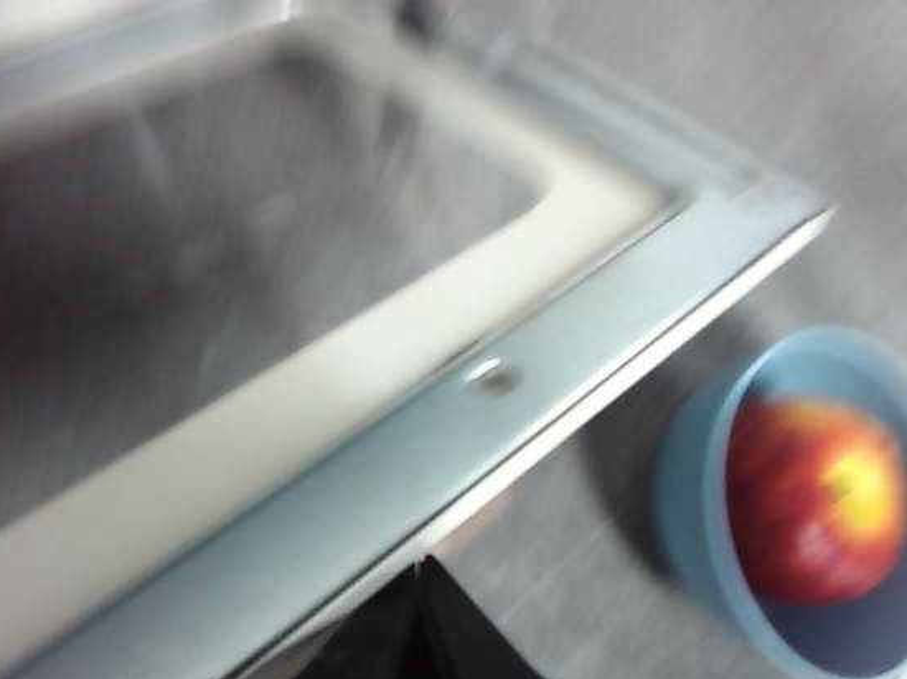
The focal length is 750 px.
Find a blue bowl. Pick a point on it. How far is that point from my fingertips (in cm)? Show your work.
Where the fingertips would meet: pixel (424, 576), depth ≈ 12.3 cm
Blue bowl: pixel (695, 496), depth ≈ 25.6 cm
Ahead = object depth - fingertip depth = 25.6 - 12.3 = 13.3 cm
Right of the fingertips ≈ 9.3 cm
Down from the fingertips ≈ 0.5 cm
Distance = √(ahead² + right² + down²) = √(13.3² + 9.3² + 0.5²) = 16.2 cm
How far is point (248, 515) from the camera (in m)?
0.13
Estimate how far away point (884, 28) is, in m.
0.42
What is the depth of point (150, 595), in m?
0.12
